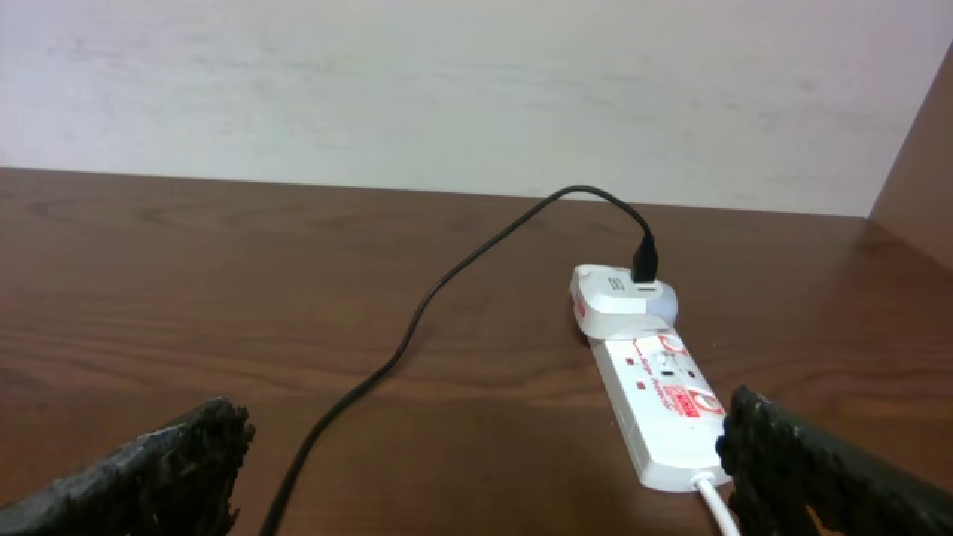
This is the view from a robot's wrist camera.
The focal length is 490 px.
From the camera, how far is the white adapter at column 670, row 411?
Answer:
approx. 29.0 centimetres
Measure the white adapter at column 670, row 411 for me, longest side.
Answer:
approx. 15.9 centimetres
